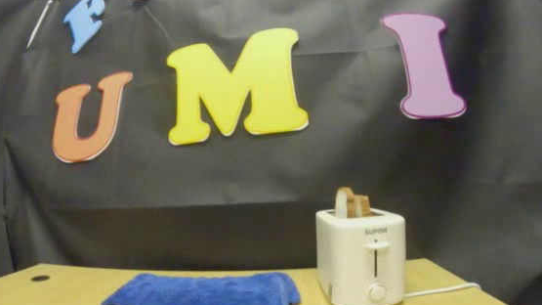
Say which is nearer to the lens: the spot at pixel (112, 294) or the spot at pixel (398, 203).
the spot at pixel (112, 294)
Is the spot at pixel (37, 257) nearer to the point the photo was taken from than the spot at pixel (351, 168)? Reply YES or NO.
NO
What depth does the camera see the spot at pixel (247, 235) at? Round it.
0.76 m
Find the real distance, not the image one, between the spot at pixel (69, 289) and the spot at pixel (301, 269). Round it.
0.58 m
how far away is the spot at pixel (69, 289) from the camera in this shot
Round it.
0.59 m
